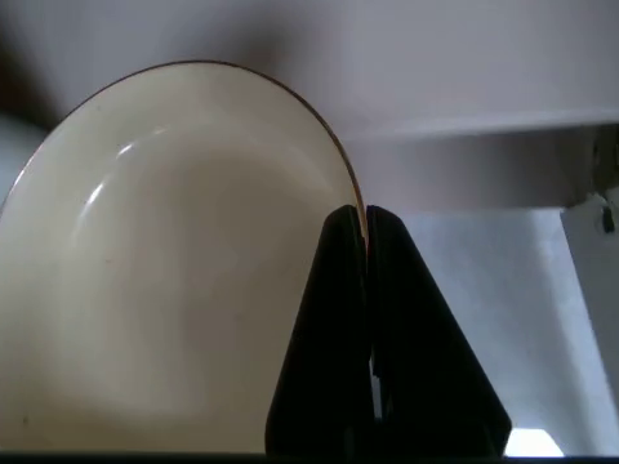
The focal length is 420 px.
distance from camera to the plate at (165, 258) ... 0.188 metres
the plate at (165, 258) / the spot at pixel (614, 196) distance ... 0.396 metres
the spot at pixel (61, 161) depth value ... 0.185 metres
the spot at pixel (574, 357) camera distance ... 0.579 metres
the spot at pixel (564, 387) observed depth ... 0.579 metres
the spot at pixel (137, 152) distance from viewpoint ... 0.191 metres
more distant: the spot at pixel (614, 196) or the spot at pixel (449, 90) ... the spot at pixel (614, 196)
camera range to the spot at pixel (62, 289) ... 0.191 metres
